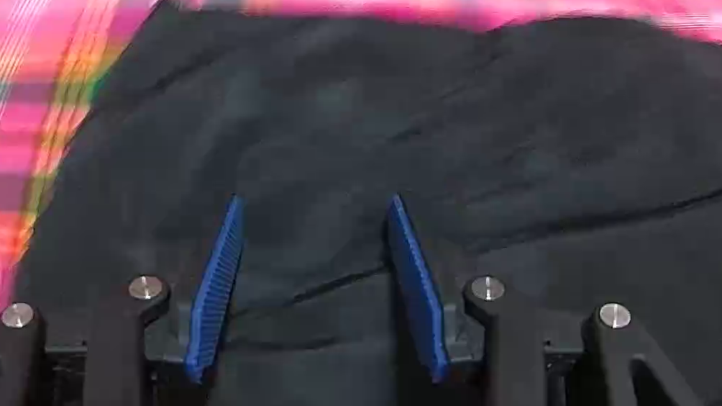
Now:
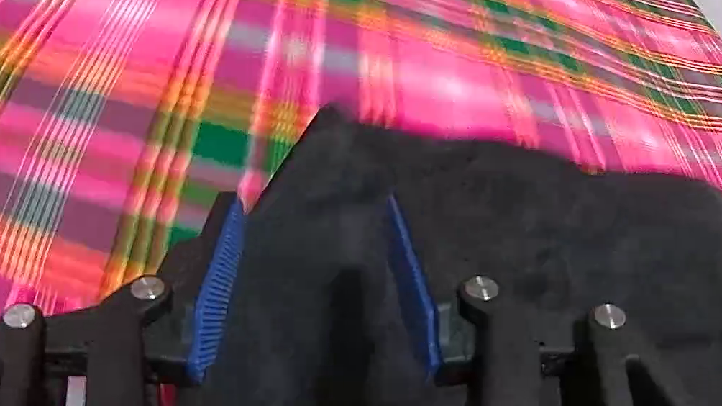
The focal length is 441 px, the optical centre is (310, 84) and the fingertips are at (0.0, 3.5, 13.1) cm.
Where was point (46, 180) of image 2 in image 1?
out of view
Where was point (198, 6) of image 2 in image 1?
out of view
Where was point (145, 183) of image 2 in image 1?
[48, 143]
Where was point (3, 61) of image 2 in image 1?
out of view
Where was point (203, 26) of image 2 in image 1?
out of view
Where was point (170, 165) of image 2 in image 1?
[68, 122]
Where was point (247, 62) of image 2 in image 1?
[140, 17]
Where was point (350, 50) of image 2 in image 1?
out of view
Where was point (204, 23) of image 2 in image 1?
out of view
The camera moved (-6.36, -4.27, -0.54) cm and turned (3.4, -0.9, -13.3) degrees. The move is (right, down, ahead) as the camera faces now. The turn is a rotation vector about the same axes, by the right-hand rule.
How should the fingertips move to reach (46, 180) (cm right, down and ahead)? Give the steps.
Same point in image 1: out of view, so can't triangulate
Depth ≈ 21.4 cm
Right of the camera ≈ -15.0 cm
Down from the camera ≈ 5.4 cm
From the fingertips = (right, down, depth) - fingertips = (-15.0, 5.4, 21.4) - (0.0, 3.5, 13.1) = (-15.0, 1.9, 8.3) cm
Would the fingertips close on that exact spot? no
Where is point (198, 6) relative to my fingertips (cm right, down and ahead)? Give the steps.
Same point in image 1: out of view, so can't triangulate
Depth ≈ 34.9 cm
Right of the camera ≈ -9.1 cm
Down from the camera ≈ -6.4 cm
From the fingertips = (right, down, depth) - fingertips = (-9.1, -6.4, 34.9) - (0.0, 3.5, 13.1) = (-9.1, -9.9, 21.8) cm
Would the fingertips close on that exact spot? no
